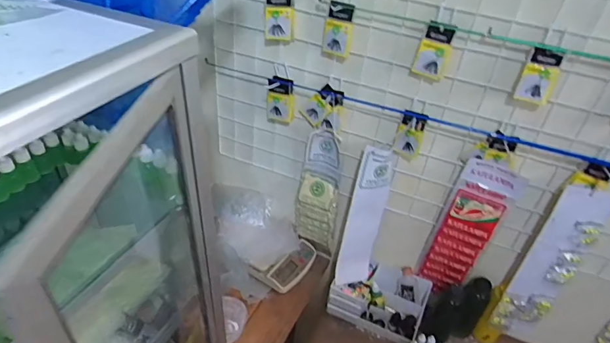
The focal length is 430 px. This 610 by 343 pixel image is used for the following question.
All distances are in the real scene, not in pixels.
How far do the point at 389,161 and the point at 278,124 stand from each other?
266mm

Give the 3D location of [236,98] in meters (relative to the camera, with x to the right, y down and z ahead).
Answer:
(-0.158, -0.168, 0.983)

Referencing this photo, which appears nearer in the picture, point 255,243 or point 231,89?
point 231,89

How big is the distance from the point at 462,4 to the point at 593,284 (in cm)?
61.1

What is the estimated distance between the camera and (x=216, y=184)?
3.644 feet

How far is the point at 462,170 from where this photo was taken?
2.802 feet

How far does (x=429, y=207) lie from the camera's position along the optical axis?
93.0cm

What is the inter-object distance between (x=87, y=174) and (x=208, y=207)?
0.982 ft

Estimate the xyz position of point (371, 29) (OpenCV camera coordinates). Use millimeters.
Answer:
(122, -260, 783)

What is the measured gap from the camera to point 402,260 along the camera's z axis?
1.048m

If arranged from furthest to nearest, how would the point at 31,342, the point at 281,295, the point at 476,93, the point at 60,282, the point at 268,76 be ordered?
the point at 281,295 > the point at 268,76 > the point at 476,93 > the point at 60,282 > the point at 31,342

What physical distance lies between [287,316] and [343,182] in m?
0.339

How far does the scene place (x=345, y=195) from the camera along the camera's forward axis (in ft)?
3.256

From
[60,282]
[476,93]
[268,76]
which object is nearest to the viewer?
[60,282]

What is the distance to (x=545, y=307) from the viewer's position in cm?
90.6

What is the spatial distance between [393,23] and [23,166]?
0.624 meters

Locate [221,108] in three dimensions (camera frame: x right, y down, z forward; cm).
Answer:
(-19.8, -14.8, 101.2)

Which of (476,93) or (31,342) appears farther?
(476,93)

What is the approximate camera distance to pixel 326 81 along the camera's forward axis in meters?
0.861

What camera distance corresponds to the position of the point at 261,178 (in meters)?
1.089

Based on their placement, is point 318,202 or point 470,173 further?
point 318,202

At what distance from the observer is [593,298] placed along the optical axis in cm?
86.5

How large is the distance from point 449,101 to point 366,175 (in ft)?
0.719
